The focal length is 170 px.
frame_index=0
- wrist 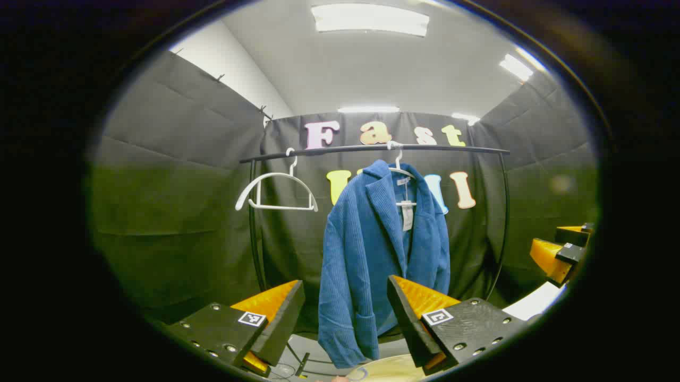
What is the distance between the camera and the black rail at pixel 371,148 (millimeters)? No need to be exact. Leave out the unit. 462
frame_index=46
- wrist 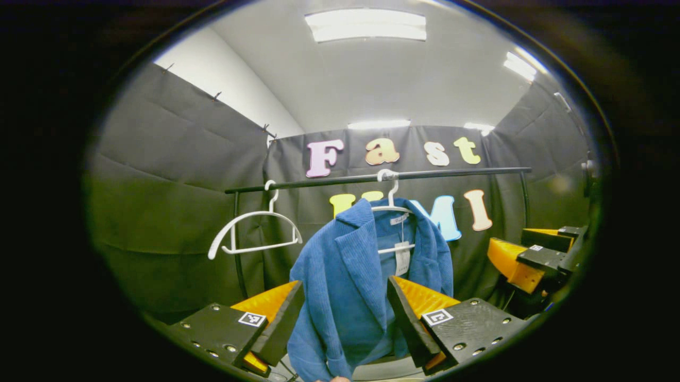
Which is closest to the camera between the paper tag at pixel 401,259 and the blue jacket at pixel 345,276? blue jacket
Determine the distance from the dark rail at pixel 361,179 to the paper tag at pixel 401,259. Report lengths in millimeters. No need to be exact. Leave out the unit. 233
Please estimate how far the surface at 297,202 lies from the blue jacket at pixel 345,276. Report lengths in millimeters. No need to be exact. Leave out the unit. 913
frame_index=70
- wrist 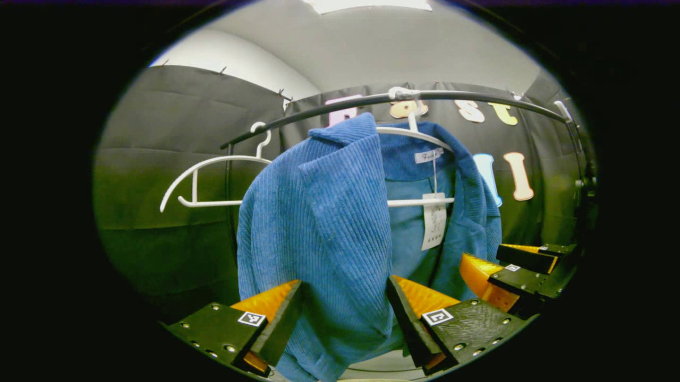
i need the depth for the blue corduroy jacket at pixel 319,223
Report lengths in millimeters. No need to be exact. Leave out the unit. 124
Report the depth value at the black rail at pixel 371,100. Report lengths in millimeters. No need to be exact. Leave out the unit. 228
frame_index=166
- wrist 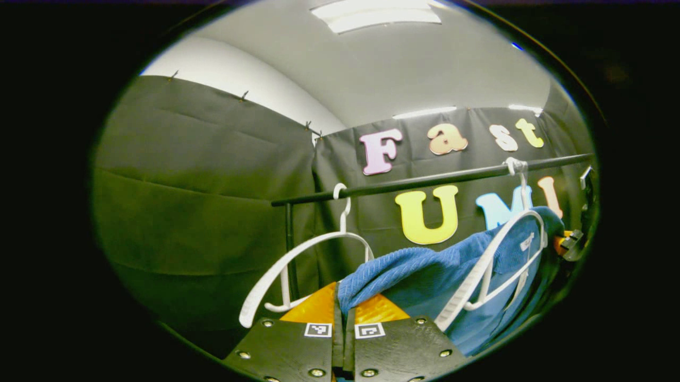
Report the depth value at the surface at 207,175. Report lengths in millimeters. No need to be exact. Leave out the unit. 610
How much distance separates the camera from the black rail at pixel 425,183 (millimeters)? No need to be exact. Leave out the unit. 225
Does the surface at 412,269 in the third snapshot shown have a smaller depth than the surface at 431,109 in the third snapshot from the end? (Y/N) Y
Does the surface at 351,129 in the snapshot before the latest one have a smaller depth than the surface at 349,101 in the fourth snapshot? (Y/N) Y
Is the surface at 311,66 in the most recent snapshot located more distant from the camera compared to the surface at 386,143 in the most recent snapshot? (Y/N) Y
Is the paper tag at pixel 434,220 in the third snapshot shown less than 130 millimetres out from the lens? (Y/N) N
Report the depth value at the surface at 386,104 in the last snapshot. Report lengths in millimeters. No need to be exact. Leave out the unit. 2170
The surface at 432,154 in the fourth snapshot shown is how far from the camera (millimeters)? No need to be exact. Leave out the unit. 835
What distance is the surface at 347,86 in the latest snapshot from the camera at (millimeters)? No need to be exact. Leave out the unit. 1876
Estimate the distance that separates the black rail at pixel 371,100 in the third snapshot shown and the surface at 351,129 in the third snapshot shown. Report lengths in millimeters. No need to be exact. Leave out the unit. 138
